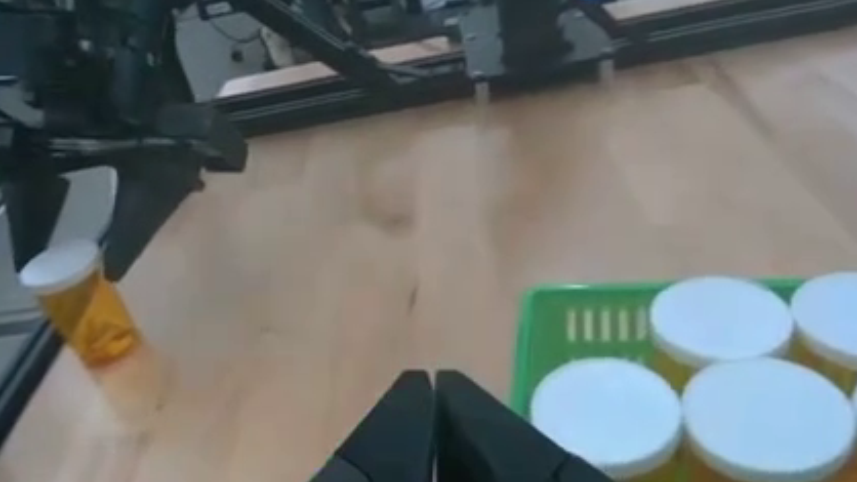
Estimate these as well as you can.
Question: Would a 9.6 cm slot accommodate the pill bottle near x=718, y=318 widthwise? (Y/N)
Answer: Y.

Question: Depth reading at the basket near x=583, y=320? A rough figure will do. Reply in plain English.
Answer: Maybe 28 cm.

